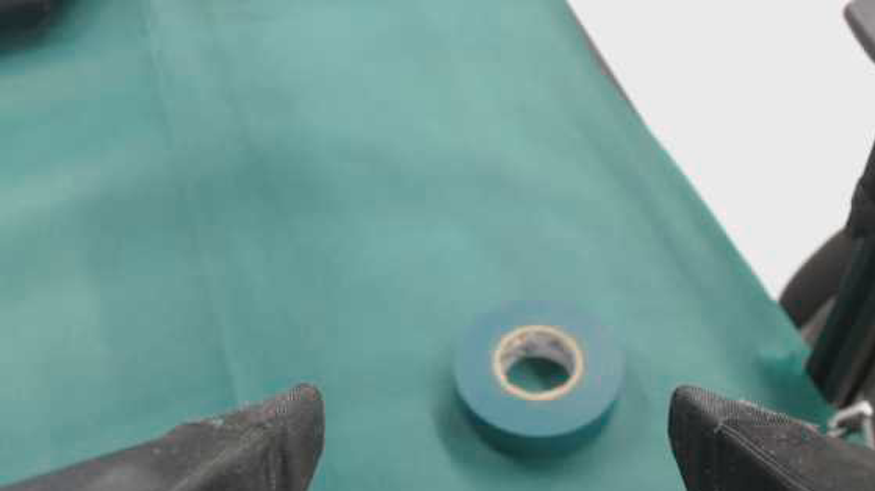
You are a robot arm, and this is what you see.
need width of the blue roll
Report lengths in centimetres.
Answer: Approx. 7.1 cm.
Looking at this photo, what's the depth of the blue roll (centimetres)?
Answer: Approx. 40.8 cm.
